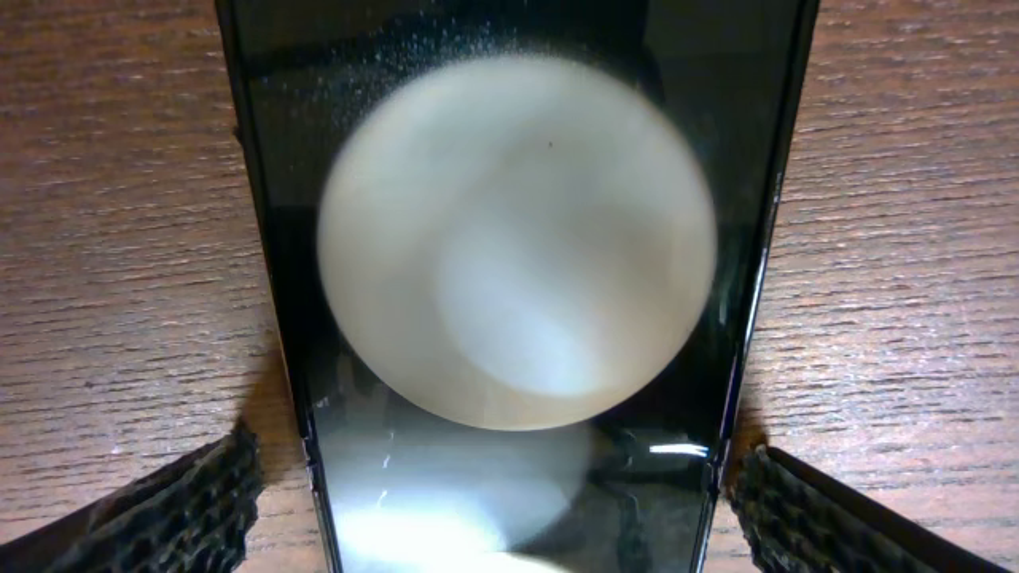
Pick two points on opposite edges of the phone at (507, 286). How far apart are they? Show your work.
Physical size ~ 7.8 cm
Edge pixels: (273, 286), (760, 286)
Size in the image = 760 - 273 = 487 px
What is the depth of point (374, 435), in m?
0.09
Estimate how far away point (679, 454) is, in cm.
9.5
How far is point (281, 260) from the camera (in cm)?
8.1
